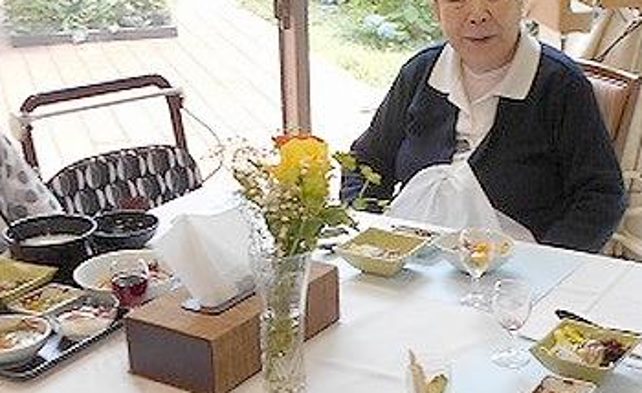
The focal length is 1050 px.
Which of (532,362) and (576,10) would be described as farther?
(576,10)

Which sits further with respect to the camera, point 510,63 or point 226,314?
point 510,63

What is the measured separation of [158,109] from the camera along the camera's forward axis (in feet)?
11.1

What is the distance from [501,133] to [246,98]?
154 centimetres

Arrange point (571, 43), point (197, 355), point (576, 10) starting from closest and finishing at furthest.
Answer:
point (197, 355), point (576, 10), point (571, 43)

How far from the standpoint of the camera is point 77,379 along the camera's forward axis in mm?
1493

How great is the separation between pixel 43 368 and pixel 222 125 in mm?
2212

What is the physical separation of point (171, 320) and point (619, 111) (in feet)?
4.92

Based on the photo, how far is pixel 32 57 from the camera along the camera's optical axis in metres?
3.30

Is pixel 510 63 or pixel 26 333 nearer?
pixel 26 333

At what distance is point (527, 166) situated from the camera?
7.61ft

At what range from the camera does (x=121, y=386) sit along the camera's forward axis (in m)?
1.47

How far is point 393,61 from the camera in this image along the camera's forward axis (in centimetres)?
423

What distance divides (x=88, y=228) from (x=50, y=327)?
328 mm

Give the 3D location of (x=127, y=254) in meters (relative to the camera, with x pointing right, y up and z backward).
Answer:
(-0.33, -0.10, -1.84)

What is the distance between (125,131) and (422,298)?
6.14 feet

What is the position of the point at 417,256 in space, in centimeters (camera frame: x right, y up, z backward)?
(17, -11, -189)

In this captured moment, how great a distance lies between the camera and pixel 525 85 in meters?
2.30

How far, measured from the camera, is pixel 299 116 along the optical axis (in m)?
3.65

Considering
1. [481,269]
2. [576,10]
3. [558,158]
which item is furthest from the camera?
[576,10]

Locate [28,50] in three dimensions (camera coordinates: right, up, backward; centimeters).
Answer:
(-86, 43, -330)

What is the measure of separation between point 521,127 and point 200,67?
1.61 metres

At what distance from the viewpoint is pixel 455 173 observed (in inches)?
84.9
